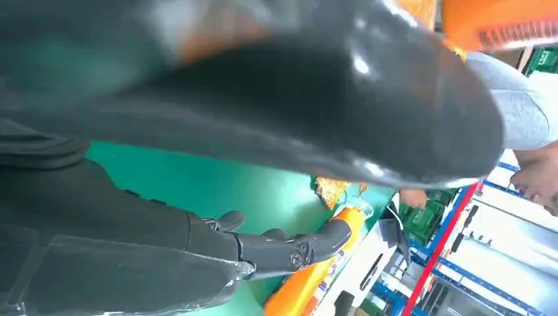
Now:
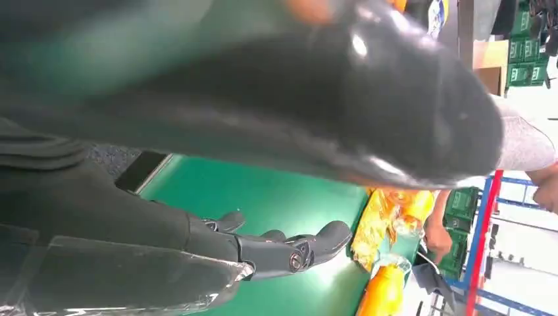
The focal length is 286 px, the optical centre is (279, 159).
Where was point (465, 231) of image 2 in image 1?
[444, 204]
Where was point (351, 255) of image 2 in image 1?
[315, 189]
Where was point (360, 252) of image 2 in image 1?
[325, 188]
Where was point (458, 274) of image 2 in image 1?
[425, 242]
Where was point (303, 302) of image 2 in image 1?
[255, 217]
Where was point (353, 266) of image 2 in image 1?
[315, 200]
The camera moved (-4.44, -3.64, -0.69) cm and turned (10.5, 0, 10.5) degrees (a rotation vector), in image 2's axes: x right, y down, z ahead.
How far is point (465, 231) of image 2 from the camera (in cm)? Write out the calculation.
In image 1: (444, 204)
Lens distortion: small
Without the rotation = (444, 204) rotated by (-10.5, 0, -10.5) degrees = (461, 227)
Parallax in x = 461 - 465 = -4 px, too small to triangulate
Depth: about 243.9 cm
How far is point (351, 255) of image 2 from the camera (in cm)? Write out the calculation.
In image 1: (315, 189)
Lens distortion: small
Without the rotation = (315, 189) rotated by (-10.5, 0, -10.5) degrees = (326, 236)
Parallax in x = 326 - 351 = -25 px
Pixels from centre = 326 - 279 = 47 px
Depth = (focal length * move right - pixels from centre * move ahead) / parallax = (286 * (-4.44) - 47 * (-0.69)) / (-25) = (-1269.84 - (-32.43)) / (-25) = -1237.41 / (-25) = 49.5 cm
